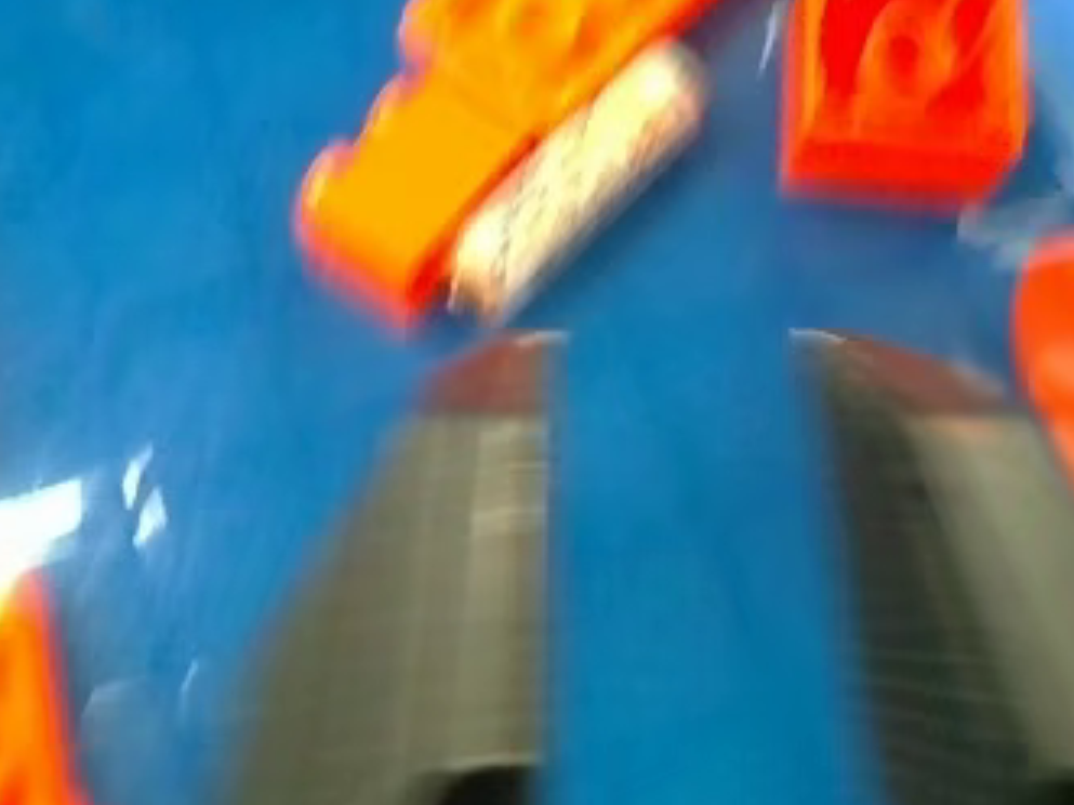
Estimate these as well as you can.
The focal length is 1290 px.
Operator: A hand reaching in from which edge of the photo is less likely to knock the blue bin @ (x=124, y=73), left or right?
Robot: right
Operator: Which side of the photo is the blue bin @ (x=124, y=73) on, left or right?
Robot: left
